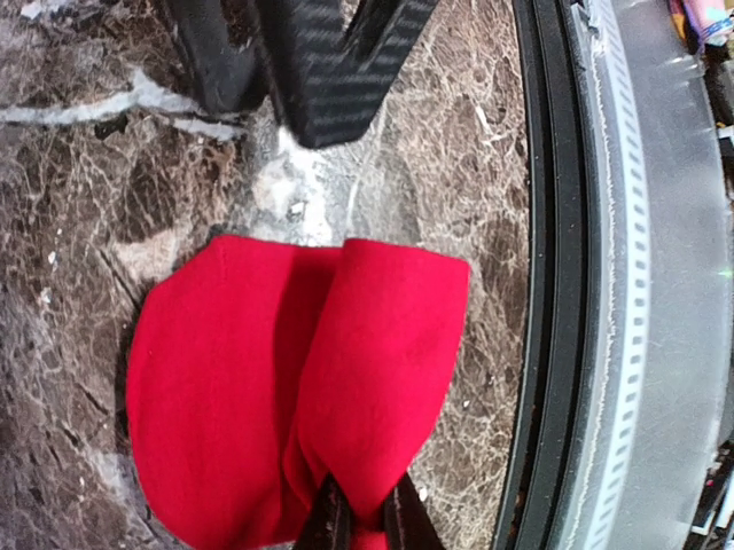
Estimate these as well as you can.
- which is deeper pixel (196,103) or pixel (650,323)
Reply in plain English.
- Of pixel (196,103) and pixel (650,323), the one farther from the camera is pixel (650,323).
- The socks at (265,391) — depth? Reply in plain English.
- The z-distance from the camera to the socks at (265,391) is 8.7 cm.
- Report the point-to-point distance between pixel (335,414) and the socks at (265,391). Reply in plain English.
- From pixel (335,414) to the socks at (265,391) it is 1.9 cm.
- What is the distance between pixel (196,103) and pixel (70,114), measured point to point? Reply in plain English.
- The actual distance between pixel (196,103) and pixel (70,114) is close to 3.2 cm.
